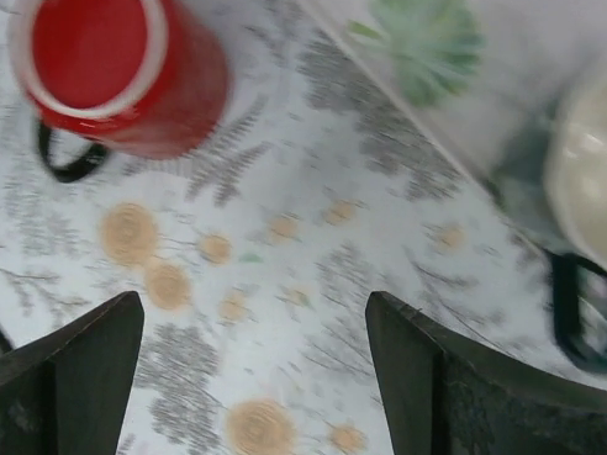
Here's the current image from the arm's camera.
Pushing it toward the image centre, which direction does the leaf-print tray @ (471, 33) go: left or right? Left.
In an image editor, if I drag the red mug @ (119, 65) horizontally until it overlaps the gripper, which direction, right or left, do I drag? Right.
